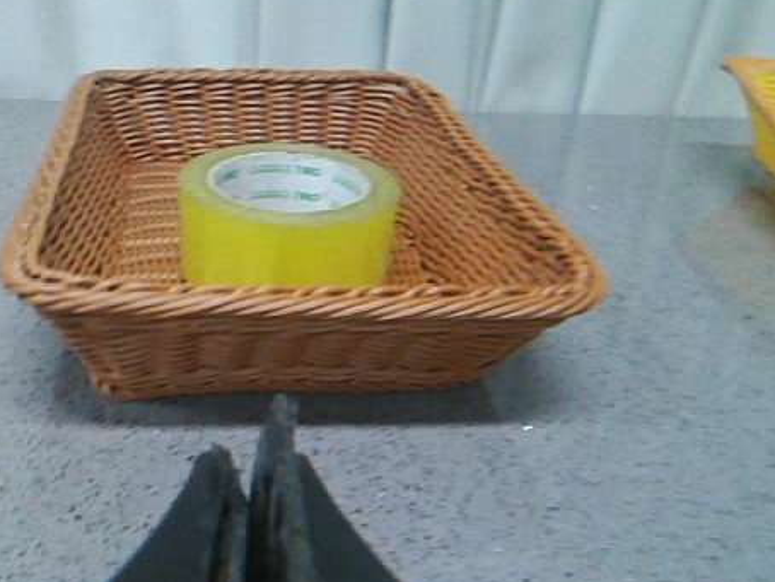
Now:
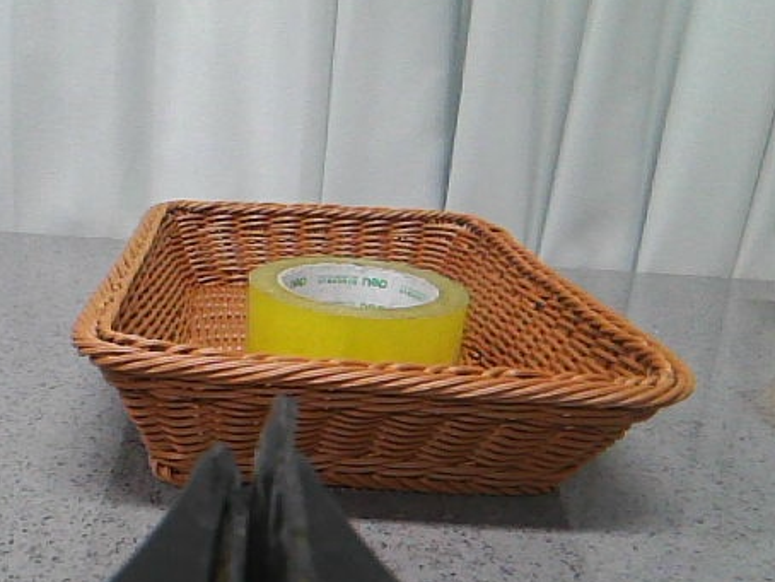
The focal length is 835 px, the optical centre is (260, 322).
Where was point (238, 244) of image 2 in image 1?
[171, 115]
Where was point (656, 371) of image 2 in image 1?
[572, 276]
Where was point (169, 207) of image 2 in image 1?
[96, 78]
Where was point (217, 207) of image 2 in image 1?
[147, 75]
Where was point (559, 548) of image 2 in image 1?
[477, 443]
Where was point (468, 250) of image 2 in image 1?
[406, 115]
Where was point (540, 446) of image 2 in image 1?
[462, 350]
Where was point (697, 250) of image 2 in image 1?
[639, 89]
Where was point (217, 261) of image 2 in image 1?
[151, 135]
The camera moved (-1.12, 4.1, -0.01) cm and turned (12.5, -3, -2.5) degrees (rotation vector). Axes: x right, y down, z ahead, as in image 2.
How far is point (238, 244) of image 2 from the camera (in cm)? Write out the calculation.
Same point in image 1: (171, 115)
Lens distortion: small
Without the rotation = (171, 115) rotated by (-12.5, 3, 2.5) degrees = (222, 299)
Shift in y = 299 - 244 = 55 px
Pixels from centre = 299 - 322 = -23 px
Depth = (focal length * move down - pixels from centre * move ahead) / shift = (835 * 4.1 - (-23) * (-0.01)) / 55 = (3423.5 - 0.23) / 55 = 3423.27 / 55 = 62.2 cm
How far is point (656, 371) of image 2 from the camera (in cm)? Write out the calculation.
Same point in image 1: (572, 276)
Lens distortion: small
Without the rotation = (572, 276) rotated by (-12.5, 3, 2.5) degrees = (625, 476)
Shift in y = 476 - 371 = 105 px
Pixels from centre = 476 - 322 = 154 px
Depth = (focal length * move down - pixels from centre * move ahead) / shift = (835 * 4.1 - 154 * (-0.01)) / 105 = (3423.5 - (-1.54)) / 105 = 3425.04 / 105 = 32.6 cm
